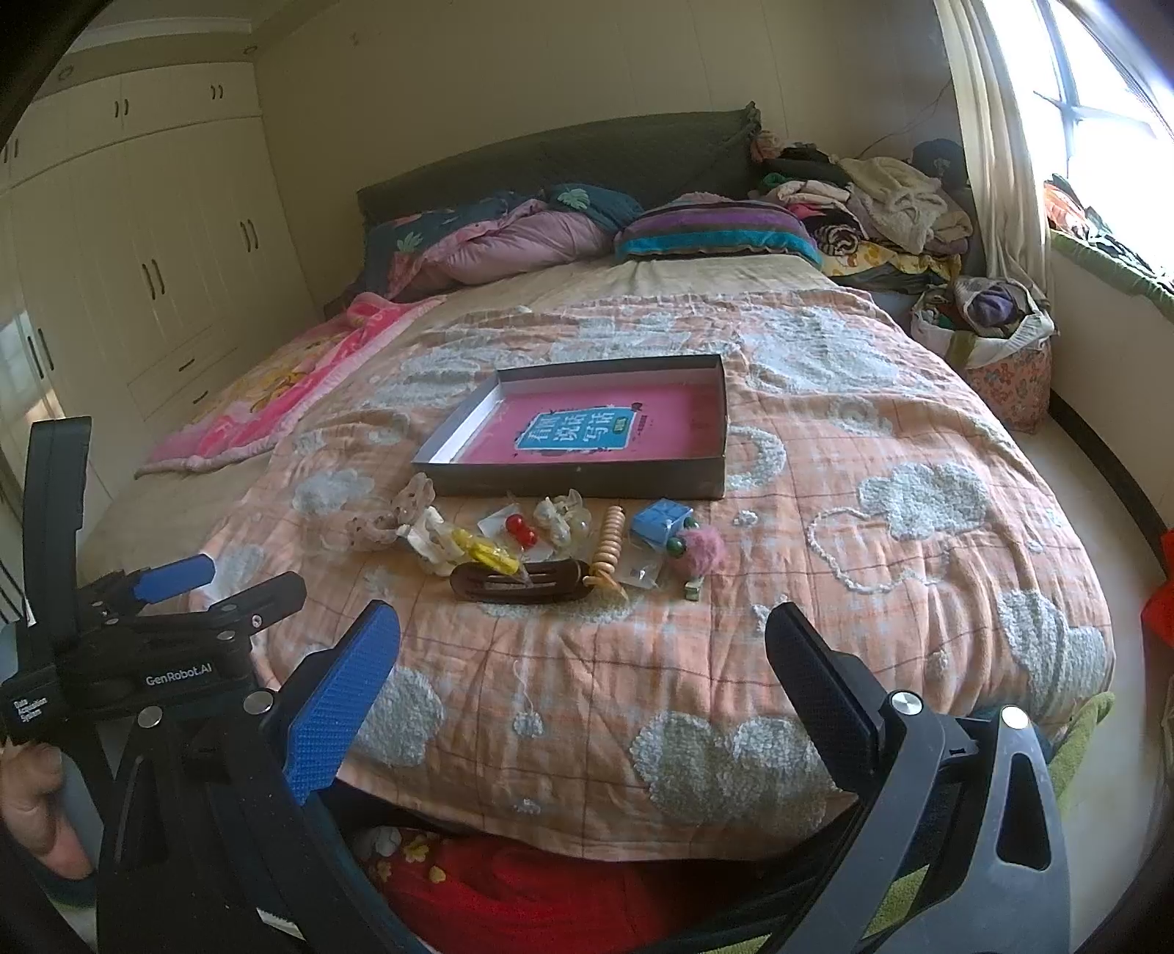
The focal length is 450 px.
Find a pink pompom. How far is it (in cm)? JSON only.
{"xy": [703, 555], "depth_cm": 30.2}
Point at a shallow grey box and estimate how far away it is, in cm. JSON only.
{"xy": [682, 478], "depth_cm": 36.3}
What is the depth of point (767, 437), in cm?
41.8
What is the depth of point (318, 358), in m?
1.041
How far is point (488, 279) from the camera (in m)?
1.423
